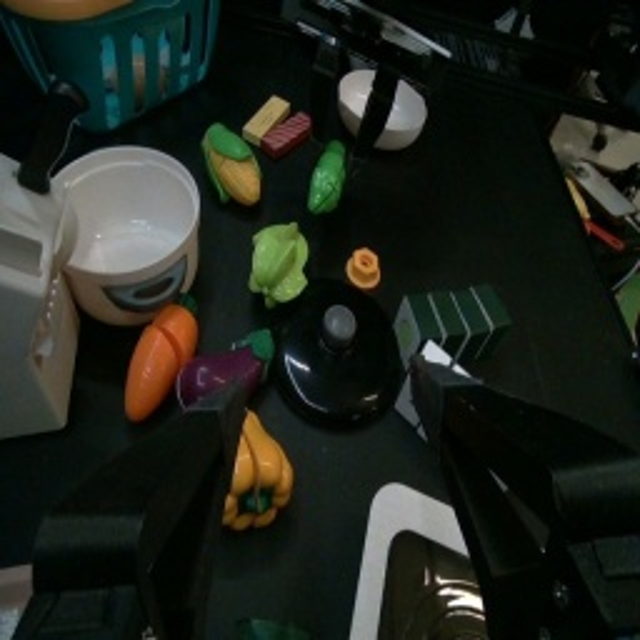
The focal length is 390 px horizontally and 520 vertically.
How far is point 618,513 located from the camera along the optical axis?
72 millimetres

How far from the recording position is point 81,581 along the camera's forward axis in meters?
0.07

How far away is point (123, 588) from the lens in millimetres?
69

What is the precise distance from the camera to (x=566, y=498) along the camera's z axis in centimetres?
7.2

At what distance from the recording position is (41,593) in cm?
6.8

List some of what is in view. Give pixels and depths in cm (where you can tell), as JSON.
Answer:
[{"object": "pea pod", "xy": [328, 176]}, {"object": "white bowl", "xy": [121, 226]}, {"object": "corn", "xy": [233, 166], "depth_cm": 39.6}]
